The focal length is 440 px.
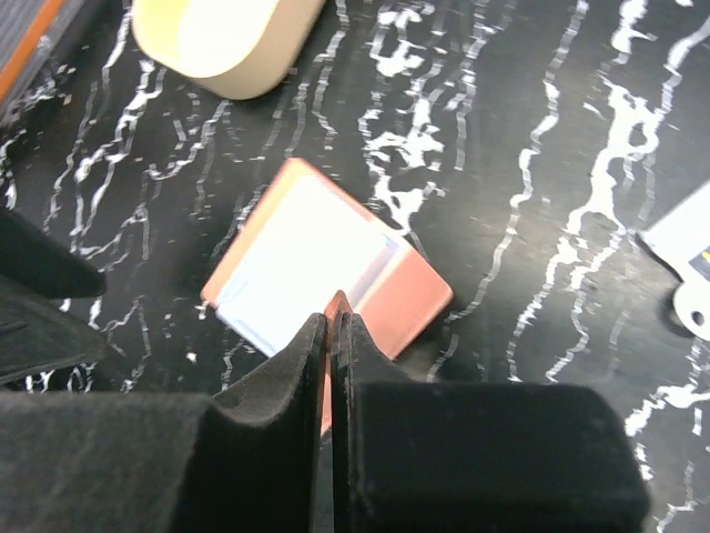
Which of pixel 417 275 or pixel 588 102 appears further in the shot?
pixel 588 102

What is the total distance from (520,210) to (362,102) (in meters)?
0.112

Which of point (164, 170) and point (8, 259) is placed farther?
point (164, 170)

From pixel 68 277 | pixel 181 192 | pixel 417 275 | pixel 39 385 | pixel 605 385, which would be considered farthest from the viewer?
pixel 39 385

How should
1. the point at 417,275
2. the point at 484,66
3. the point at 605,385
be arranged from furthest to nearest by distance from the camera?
the point at 484,66 > the point at 605,385 > the point at 417,275

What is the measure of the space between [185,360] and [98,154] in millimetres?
177

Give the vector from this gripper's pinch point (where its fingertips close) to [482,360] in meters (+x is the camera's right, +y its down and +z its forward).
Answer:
(0.074, 0.030, 0.079)

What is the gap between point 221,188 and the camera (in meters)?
0.293

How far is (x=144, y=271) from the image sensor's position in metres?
0.313

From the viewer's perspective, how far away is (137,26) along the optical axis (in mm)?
267

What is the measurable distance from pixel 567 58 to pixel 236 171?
0.204m

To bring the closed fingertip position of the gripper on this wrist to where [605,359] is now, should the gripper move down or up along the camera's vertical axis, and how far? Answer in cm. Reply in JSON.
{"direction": "down", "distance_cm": 2.6}

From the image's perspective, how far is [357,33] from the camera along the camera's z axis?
0.264 metres

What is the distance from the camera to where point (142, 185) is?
1.044ft

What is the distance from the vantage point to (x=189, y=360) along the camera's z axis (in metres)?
0.295

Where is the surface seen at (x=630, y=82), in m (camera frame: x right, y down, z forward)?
(0.134, -0.092, 0.211)

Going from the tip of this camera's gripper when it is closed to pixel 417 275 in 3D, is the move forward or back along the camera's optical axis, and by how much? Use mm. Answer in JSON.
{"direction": "forward", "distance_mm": 26}

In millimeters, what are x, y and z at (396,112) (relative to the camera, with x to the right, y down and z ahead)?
(24, -91, 252)

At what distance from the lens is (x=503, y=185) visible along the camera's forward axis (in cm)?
22.9

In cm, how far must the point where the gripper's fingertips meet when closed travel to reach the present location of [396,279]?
4.0

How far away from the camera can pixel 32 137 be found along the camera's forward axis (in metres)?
0.364

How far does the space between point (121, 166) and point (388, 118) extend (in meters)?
0.209

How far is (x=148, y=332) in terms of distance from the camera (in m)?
0.309

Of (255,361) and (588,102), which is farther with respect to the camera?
(255,361)

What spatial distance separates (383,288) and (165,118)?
0.232 m

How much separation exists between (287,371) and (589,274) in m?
0.177

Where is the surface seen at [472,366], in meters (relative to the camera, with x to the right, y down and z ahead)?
(0.061, 0.051, 0.230)
